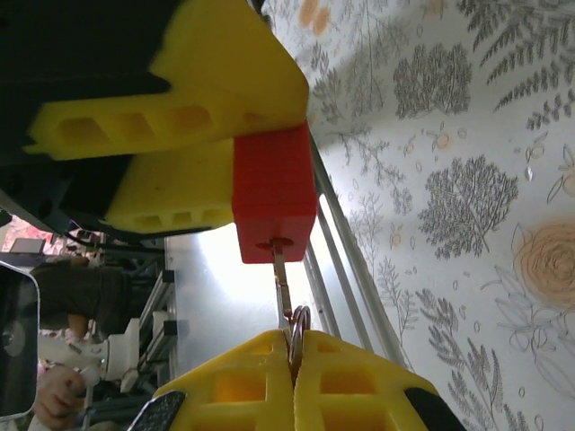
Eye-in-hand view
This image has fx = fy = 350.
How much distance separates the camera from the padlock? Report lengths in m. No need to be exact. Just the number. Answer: 0.08
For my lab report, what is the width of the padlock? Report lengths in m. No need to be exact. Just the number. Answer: 0.02
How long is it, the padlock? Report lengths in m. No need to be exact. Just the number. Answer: 0.03
